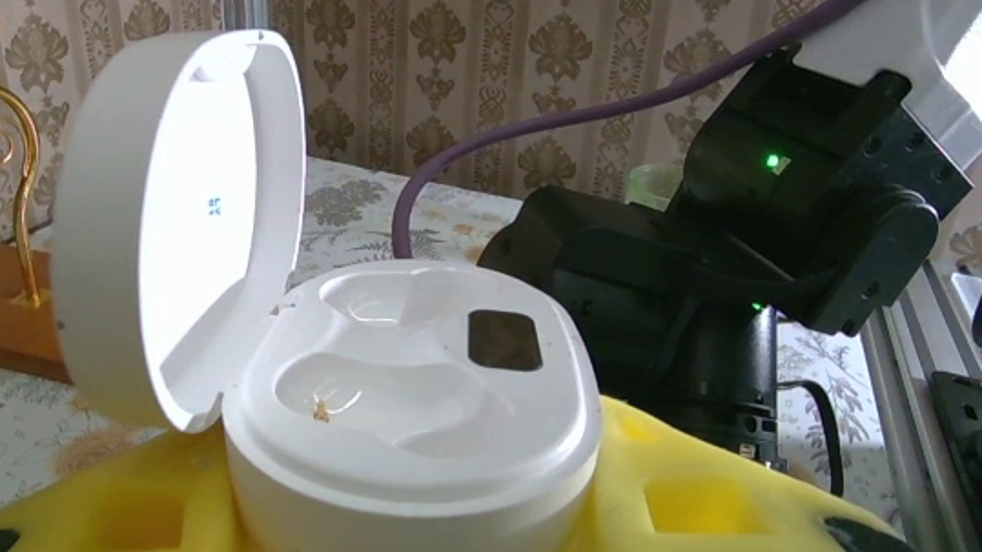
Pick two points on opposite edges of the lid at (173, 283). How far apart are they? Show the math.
Physical span ≈ 4.4 cm
Edge pixels: (165, 424), (189, 33)
Span in pixels = √((189 - 165)² + (424 - 33)²) = 392 px
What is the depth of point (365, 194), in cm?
77.3
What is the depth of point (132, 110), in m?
0.07
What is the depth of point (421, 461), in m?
0.07
